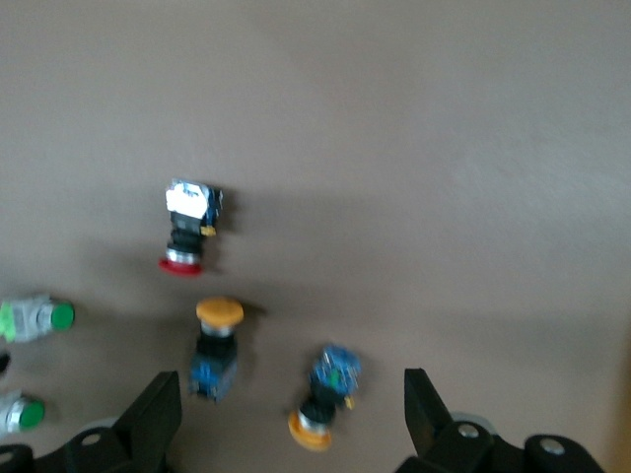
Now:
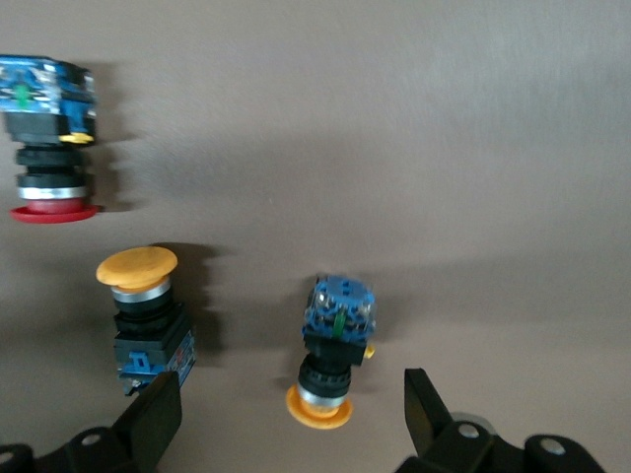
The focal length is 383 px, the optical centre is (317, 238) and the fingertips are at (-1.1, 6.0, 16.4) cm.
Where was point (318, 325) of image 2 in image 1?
[321, 376]
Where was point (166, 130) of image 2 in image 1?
[257, 231]
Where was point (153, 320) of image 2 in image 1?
[219, 348]
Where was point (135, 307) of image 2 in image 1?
[212, 338]
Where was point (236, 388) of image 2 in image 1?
[256, 409]
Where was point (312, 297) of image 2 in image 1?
[321, 357]
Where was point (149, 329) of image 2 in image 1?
[216, 353]
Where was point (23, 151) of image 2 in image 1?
[175, 230]
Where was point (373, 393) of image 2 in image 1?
[345, 434]
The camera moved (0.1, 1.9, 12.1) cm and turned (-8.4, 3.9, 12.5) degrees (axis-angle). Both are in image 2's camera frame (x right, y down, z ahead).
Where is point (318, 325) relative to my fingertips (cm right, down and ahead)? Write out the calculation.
Same point in image 1: (321, 376)
Lens distortion: small
Without the rotation = (321, 376) rotated by (8.4, -3.9, -12.5) degrees = (318, 315)
Parallax in y = 315 − 325 = -10 px
Pixels from centre = 315 − 238 = 77 px
Depth = (focal length × move down − pixels from centre × move ahead) / parallax = (383 × 1.9 − 77 × 12.1) / (-10) = (727.7 − 931.7) / (-10) = -204 / (-10) = 20.4 cm
Right of the camera = (x − centre x) × depth / focal length = (318 − 317) × 20.4 / 383 = 0.1 cm
Down from the camera = (y − centre y) × depth / focal length = (325 − 238) × 20.4 / 383 = 4.6 cm
From the fingertips = (right, down, depth) − fingertips = (0.1, 4.6, 20.4) − (-1.1, 6.0, 16.4) = (1.2, -1.4, 4.0) cm
Between the fingers? no
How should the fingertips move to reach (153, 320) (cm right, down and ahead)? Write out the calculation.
Same point in image 1: (219, 348)
Lens distortion: small
Without the rotation = (219, 348) rotated by (8.4, -3.9, -12.5) degrees = (215, 312)
Parallax in x = 215 − 153 = 62 px
Pixels from centre = 215 − 317 = -102 px
Depth = (focal length × move right − pixels from centre × move ahead) / parallax = (383 × 0.1 − (-102) × 12.1) / 62 = (38.3 − (-1234.2)) / 62 = 1272.5 / 62 = 20.5 cm
Right of the camera ≈ -8.9 cm
Down from the camera ≈ 4.5 cm
From the fingertips = (right, down, depth) − fingertips = (-8.9, 4.5, 20.5) − (-1.1, 6.0, 16.4) = (-7.8, -1.5, 4.1) cm
Between the fingers? no
